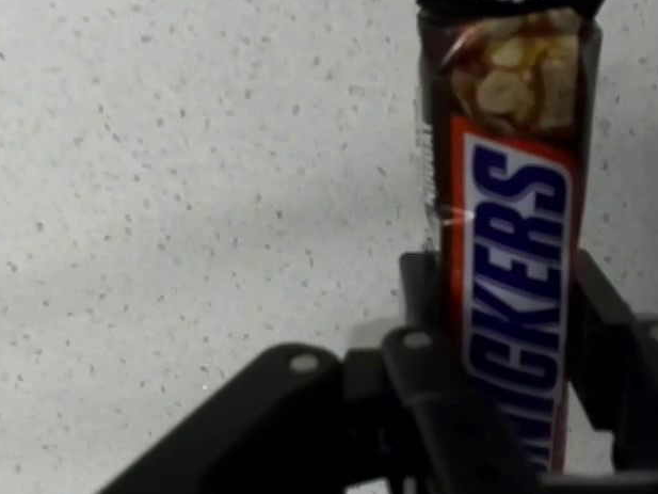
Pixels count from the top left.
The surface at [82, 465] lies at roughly 32.2 centimetres from the camera.
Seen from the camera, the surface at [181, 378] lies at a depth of 30.2 centimetres.
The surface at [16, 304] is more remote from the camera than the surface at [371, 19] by 5.3 centimetres.
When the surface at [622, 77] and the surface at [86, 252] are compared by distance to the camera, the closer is the surface at [622, 77].
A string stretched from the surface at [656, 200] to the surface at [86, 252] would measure 20.0 centimetres.
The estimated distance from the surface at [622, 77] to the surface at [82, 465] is 25.2 centimetres.
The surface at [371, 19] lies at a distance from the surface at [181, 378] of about 15.2 centimetres.
